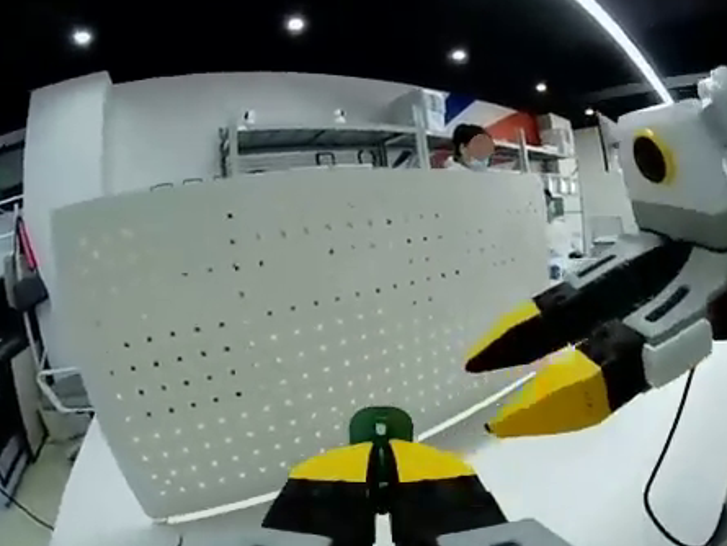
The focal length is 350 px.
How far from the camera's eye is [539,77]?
360.4 cm

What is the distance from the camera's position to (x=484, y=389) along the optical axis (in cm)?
51.0

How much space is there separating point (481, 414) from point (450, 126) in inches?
148.67

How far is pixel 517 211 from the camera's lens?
1.699 feet

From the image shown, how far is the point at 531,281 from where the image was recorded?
1.805 feet

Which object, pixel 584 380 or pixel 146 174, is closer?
pixel 584 380

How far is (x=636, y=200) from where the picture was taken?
136 mm

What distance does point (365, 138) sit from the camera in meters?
2.79

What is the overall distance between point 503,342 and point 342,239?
25.1 centimetres

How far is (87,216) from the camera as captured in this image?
0.25 m

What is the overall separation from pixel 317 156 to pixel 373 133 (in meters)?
0.57

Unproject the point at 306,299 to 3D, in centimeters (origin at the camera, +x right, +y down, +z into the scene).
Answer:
(-6.1, 2.8, 36.2)

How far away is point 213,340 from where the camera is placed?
0.32 m

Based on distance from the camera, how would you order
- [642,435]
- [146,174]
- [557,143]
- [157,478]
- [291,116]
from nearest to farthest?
[157,478]
[642,435]
[146,174]
[291,116]
[557,143]

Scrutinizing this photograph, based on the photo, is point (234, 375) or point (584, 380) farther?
point (234, 375)

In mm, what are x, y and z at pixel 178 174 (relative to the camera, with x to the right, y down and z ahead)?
(-1448, -776, 2353)

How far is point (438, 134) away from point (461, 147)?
113.4 centimetres
